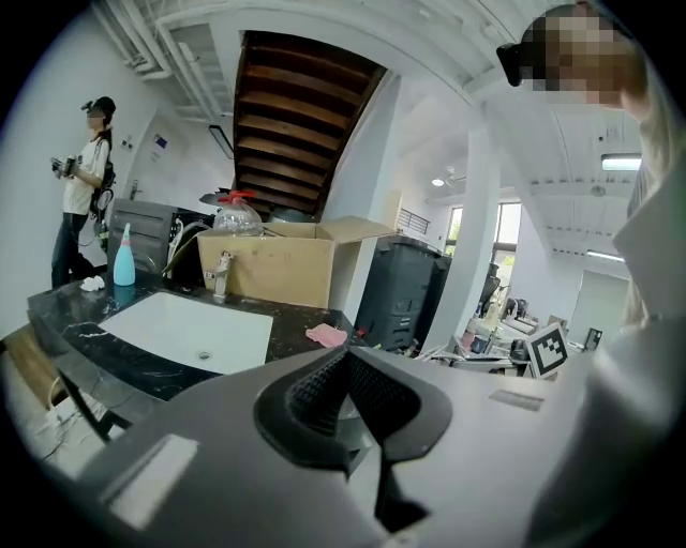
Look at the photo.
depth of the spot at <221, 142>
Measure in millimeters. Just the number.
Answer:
1851
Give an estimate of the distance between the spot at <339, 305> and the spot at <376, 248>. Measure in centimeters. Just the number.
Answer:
48.0
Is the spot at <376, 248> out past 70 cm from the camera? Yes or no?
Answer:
Yes
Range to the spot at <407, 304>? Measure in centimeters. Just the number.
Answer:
114.8
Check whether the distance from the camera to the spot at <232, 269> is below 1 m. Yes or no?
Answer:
Yes
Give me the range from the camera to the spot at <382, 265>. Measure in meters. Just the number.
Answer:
1.103
